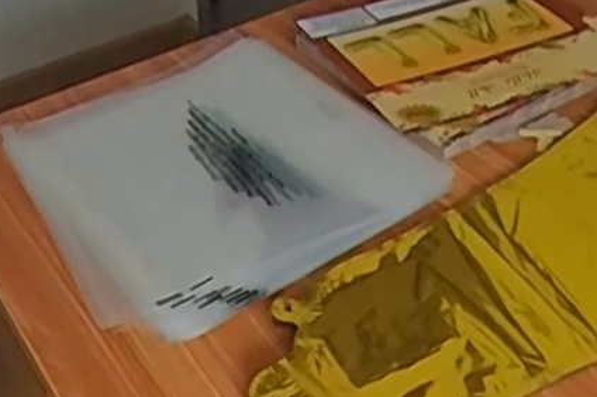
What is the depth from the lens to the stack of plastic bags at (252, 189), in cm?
55.5
